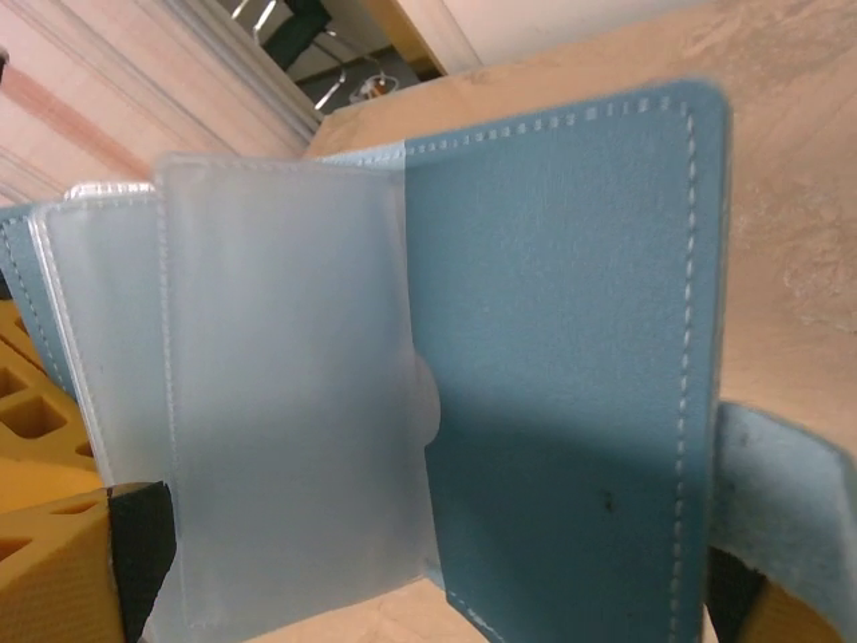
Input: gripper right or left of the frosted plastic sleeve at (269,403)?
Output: right
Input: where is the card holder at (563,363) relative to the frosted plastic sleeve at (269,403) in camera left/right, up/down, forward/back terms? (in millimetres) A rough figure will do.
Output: right: 54; up: 10; back: 25
